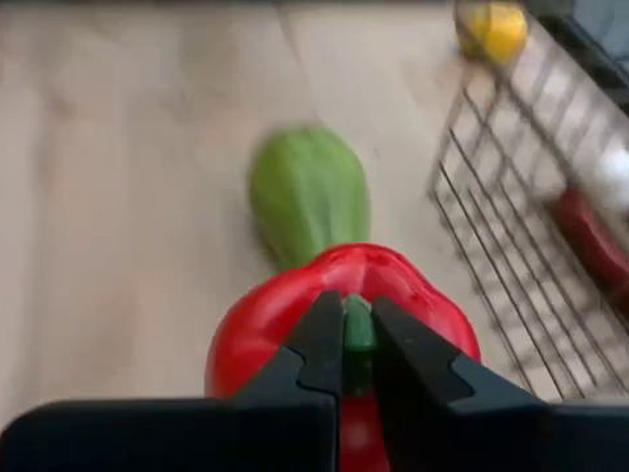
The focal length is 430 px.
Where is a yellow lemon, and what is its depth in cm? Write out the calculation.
Position in the image: (482, 21)
Endpoints: (457, 33), (527, 33)
Size in pixels = 527 - 457 = 70 px
Real size: about 6.4 cm
Distance = focal length * real size / size in pixels = 430 * 6.4 / 70 = 39.3 cm
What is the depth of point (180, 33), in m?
0.38
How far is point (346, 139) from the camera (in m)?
0.33
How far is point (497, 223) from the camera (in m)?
0.30
